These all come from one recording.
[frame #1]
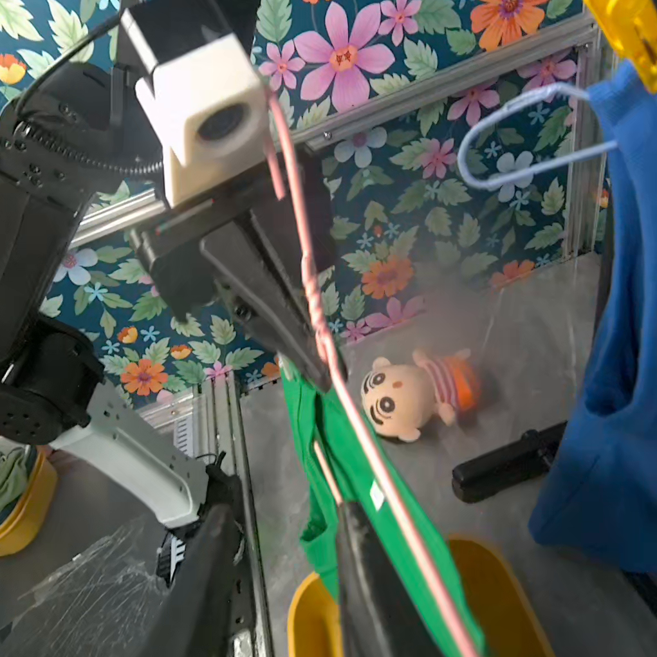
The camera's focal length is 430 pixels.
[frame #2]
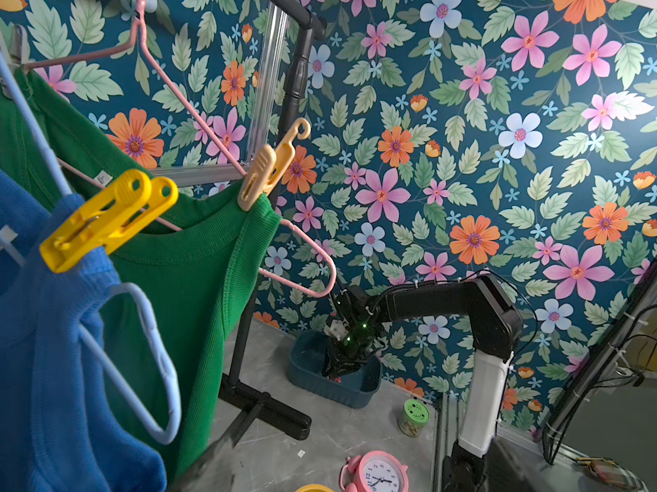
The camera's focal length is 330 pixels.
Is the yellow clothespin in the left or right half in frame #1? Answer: Right
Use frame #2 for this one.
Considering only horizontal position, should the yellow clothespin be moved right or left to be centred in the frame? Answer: Right
